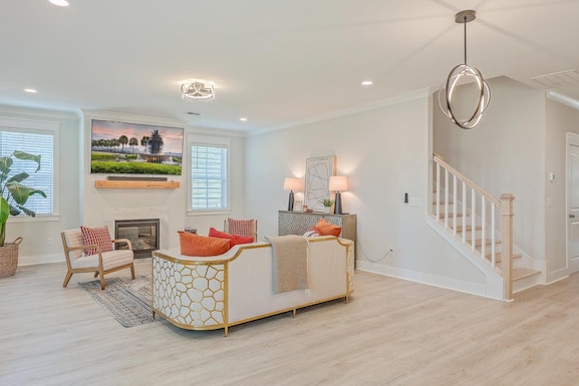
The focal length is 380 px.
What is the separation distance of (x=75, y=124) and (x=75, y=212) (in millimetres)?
1619

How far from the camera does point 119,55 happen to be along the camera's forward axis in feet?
12.9

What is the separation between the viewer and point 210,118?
24.5ft

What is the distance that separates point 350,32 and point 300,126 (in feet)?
13.6

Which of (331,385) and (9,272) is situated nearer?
(331,385)

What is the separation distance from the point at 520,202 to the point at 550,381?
3.50m

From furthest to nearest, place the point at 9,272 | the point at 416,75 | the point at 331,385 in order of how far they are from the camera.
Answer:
1. the point at 9,272
2. the point at 416,75
3. the point at 331,385

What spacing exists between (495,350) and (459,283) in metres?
1.91

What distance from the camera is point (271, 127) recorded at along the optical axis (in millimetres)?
8227

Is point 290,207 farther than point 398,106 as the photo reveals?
Yes

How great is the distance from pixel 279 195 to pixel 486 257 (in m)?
4.15

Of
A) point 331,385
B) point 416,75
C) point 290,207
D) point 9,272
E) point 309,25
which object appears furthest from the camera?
point 290,207

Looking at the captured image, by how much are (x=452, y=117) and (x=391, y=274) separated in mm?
3266

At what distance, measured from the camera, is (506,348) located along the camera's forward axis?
321 cm

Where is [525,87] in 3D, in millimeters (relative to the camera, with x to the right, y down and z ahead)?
(3353, -1501, 5541)

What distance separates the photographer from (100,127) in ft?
21.9

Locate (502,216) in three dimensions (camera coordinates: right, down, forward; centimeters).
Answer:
(255, 28, 467)

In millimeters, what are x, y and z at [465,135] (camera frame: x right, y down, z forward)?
(2847, -929, 6296)

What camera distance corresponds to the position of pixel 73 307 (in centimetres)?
422

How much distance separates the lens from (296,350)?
10.3 ft

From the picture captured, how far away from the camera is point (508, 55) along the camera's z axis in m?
4.03

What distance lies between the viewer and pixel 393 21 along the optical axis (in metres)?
3.17

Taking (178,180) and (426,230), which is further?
(178,180)
